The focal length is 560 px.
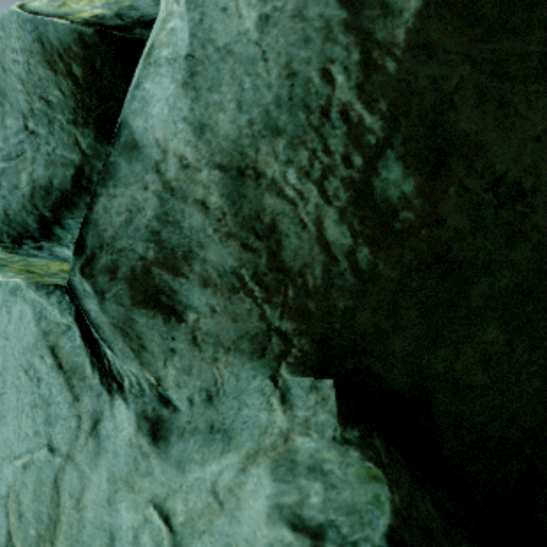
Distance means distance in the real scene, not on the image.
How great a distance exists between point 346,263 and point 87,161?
80 centimetres

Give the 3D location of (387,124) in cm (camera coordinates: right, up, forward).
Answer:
(17, 23, 82)

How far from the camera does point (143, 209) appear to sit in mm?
959

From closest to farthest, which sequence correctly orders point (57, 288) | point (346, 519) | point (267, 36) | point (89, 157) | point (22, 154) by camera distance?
point (346, 519), point (267, 36), point (57, 288), point (89, 157), point (22, 154)

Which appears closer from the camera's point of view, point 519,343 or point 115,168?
point 519,343

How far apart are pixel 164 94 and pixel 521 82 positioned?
569 mm

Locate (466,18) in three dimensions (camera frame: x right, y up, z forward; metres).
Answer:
(0.29, 0.38, 0.78)

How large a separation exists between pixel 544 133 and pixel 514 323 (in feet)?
0.97

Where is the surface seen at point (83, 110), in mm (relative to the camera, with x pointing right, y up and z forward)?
(-431, 382, 1340)

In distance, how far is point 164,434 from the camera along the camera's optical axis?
0.94 metres

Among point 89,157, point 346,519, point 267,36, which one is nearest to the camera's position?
point 346,519

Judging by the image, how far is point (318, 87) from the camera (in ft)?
2.76

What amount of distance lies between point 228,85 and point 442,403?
0.62m

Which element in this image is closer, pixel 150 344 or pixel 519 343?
pixel 519 343

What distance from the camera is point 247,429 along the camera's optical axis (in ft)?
2.95

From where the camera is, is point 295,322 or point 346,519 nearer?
point 346,519

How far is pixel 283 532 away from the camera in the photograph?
81cm

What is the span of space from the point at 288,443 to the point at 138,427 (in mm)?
254

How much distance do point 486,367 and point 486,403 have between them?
0.06 m

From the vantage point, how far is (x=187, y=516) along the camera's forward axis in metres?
0.89

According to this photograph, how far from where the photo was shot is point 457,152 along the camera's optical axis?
0.81 meters

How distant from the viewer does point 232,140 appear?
2.95 ft

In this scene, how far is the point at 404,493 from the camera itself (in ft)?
2.73
